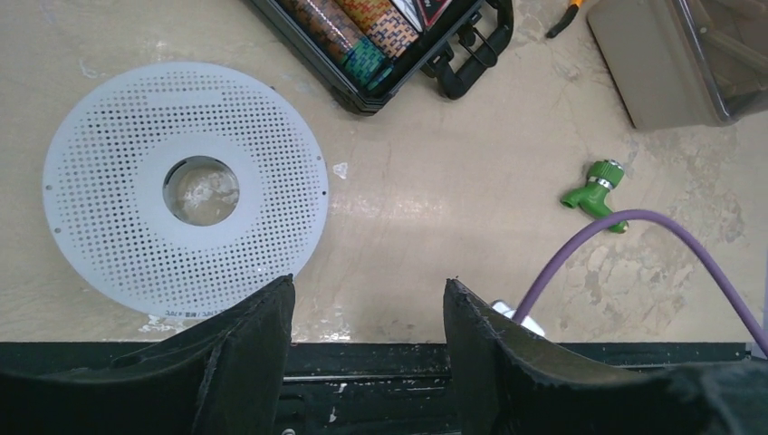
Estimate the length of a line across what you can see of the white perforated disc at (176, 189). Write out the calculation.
True size ≈ 19.6 cm
Opposite edges: (60, 248), (306, 125)
Size in pixels = √((306 - 60)² + (248 - 125)²) = 275 px
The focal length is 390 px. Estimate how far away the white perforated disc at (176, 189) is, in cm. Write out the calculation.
Depth = focal length × true size / size in pixels = 390 × 19.6 / 275 = 27.8 cm
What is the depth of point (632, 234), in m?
0.556
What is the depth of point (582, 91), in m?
0.524
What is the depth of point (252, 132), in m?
0.312
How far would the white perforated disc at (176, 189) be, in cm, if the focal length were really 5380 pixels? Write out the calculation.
Depth = focal length × true size / size in pixels = 5380 × 19.6 / 275 = 383.4 cm
